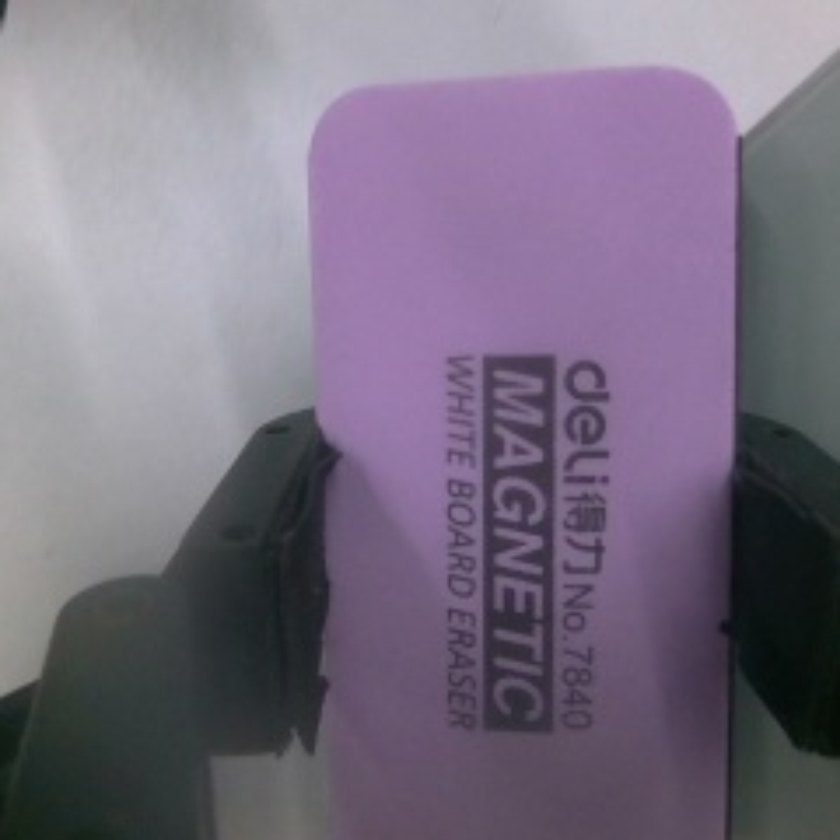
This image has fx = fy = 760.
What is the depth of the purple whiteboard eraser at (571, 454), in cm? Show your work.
Actual size ≈ 4.1 cm
Edge pixels: (341, 454), (729, 454)
Size in the image = 729 − 341 = 388 px
Distance = focal length × actual size / size in the image = 760 × 4.1 / 388 = 8.0 cm
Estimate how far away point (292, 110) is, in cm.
17.6
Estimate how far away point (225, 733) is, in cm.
7.0
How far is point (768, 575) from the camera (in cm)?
7.5
